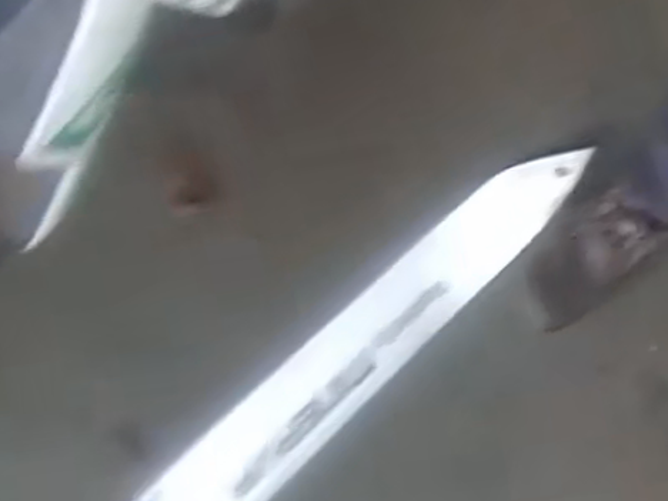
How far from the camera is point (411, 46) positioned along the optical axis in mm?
1248

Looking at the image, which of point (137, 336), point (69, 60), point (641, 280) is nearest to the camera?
point (69, 60)

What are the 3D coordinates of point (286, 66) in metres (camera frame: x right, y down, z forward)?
(-0.059, -0.230, 1.214)

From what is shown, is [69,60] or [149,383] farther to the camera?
[149,383]

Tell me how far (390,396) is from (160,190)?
0.39m

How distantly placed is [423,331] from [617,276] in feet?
0.79

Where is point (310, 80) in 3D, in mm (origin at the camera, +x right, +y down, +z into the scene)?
(-30, -215, 1233)

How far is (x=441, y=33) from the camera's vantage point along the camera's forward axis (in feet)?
4.09

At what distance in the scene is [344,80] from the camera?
1246 mm

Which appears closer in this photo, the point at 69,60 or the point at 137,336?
the point at 69,60

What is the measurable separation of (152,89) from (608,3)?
1.941ft

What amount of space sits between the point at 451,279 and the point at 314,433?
0.831 ft

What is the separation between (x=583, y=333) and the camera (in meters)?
1.15

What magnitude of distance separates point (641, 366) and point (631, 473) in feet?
0.43

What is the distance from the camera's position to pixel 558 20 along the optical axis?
1.26 meters

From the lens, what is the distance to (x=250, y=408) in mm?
1189

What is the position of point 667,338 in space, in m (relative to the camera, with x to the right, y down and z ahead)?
(0.398, 0.106, 1.139)

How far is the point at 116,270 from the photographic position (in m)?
1.23

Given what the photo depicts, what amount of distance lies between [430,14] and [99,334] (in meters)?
0.58

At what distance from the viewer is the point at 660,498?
1144 millimetres

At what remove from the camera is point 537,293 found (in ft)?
3.76

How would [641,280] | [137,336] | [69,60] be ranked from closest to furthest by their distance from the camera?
[69,60] < [641,280] < [137,336]

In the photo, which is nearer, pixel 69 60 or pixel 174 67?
pixel 69 60
